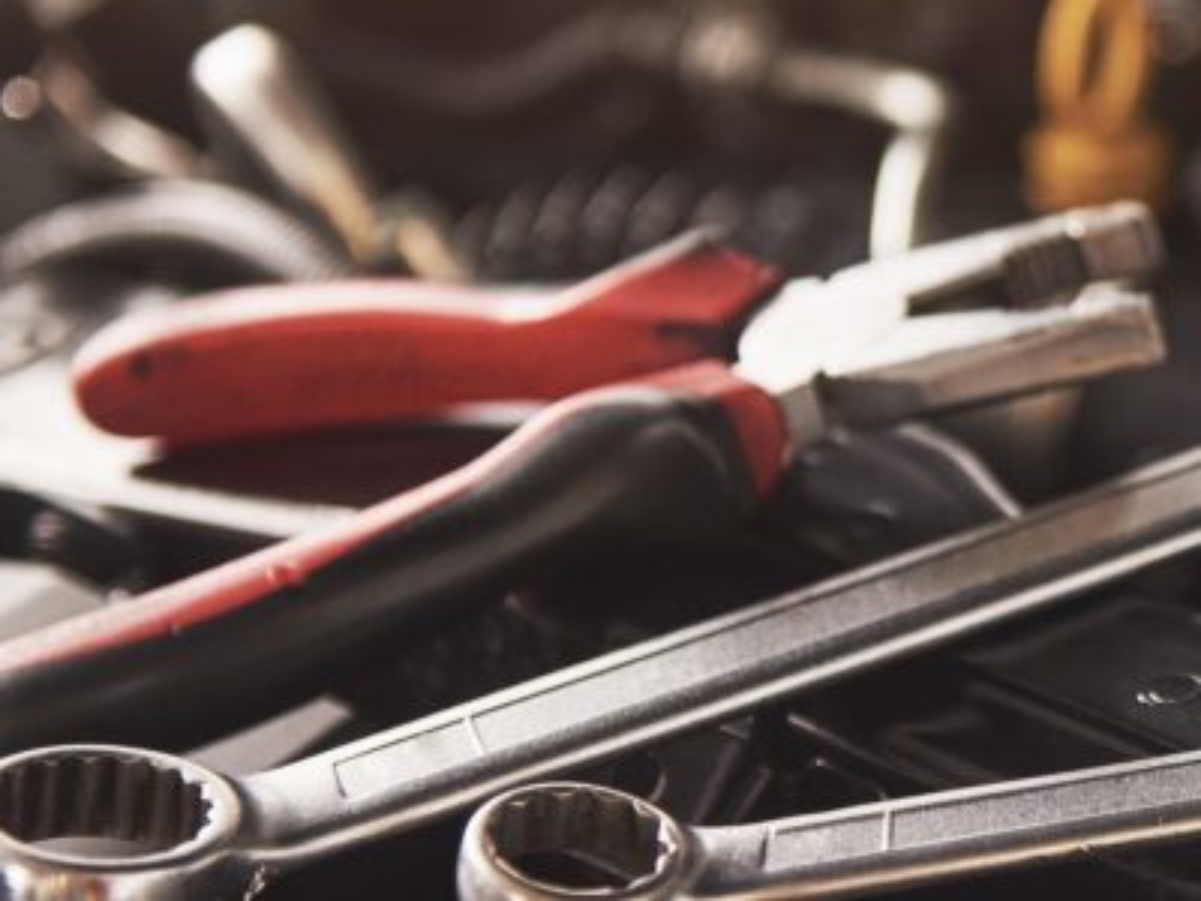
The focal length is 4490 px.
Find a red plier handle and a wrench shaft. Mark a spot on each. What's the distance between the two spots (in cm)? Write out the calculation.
Red plier handle: at (406, 343), depth ≈ 52.7 cm
Wrench shaft: at (917, 590), depth ≈ 49.1 cm
Offset in the image plane ≈ 6.8 cm
Depth offset = 52.7 − 49.1 = 3.6 cm
Straight-line distance = √(offset in the image plane² + depth offset²) = √(6.8² + 3.6²) = 7.7 cm
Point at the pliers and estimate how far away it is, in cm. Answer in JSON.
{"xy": [553, 467], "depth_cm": 48.8}
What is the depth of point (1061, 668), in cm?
48.7
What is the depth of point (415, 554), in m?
0.48
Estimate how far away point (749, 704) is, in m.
0.48
